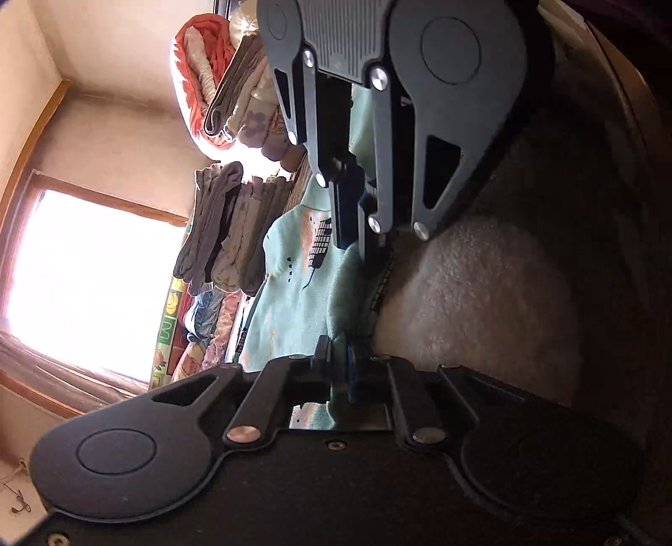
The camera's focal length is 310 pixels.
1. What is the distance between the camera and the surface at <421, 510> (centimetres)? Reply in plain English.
That's 3.8 cm.
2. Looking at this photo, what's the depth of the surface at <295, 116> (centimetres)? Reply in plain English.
Roughly 13.0 cm.
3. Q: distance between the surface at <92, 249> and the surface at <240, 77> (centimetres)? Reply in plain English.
Estimated: 177.4 cm.
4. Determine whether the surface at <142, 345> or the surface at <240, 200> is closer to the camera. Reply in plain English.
That's the surface at <240, 200>.
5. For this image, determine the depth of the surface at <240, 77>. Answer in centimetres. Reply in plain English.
It's 51.5 cm away.
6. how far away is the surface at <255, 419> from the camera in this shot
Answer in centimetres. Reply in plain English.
Somewhere near 6.6 cm.
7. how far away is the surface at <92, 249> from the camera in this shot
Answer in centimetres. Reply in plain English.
Roughly 157.5 cm from the viewpoint.
